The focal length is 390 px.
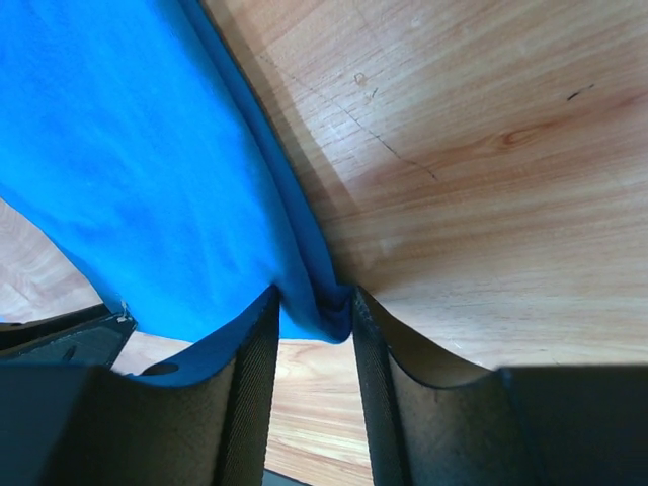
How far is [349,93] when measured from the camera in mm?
99

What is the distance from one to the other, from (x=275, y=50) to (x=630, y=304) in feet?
0.362

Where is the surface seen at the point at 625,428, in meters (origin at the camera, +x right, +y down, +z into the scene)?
(0.024, 0.015, 0.030)

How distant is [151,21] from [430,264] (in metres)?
0.103

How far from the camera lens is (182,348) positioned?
0.290m

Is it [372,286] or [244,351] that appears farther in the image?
[372,286]

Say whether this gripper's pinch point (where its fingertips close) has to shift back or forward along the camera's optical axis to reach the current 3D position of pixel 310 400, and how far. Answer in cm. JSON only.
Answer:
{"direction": "forward", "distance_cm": 8.5}

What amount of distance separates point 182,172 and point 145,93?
0.026m

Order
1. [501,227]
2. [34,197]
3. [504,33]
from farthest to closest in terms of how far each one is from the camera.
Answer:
[34,197]
[501,227]
[504,33]

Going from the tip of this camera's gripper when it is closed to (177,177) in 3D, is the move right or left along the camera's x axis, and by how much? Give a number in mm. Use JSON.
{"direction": "left", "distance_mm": 47}

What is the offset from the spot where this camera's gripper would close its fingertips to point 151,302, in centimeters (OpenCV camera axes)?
(-8.2, 1.0, 4.4)

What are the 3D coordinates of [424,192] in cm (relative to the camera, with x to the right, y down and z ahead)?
(2.8, -1.3, 10.6)

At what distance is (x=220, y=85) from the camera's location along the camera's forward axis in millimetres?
104

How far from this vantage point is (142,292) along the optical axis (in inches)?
7.51

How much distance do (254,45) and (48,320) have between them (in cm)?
25.2

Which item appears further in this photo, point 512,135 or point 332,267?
point 332,267

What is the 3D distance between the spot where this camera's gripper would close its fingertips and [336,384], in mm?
77

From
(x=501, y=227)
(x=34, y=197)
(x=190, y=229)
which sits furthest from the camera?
(x=34, y=197)

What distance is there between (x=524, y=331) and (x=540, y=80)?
7.5 cm

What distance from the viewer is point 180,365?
0.247 feet

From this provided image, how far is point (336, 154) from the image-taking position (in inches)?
4.44

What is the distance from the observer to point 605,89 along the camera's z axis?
73 millimetres

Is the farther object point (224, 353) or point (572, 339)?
point (572, 339)

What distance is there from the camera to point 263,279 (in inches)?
5.46

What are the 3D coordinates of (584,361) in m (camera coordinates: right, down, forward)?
(0.078, 0.036, 0.115)

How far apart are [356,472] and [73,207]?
246 mm

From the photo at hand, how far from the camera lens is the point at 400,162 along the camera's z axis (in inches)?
4.10
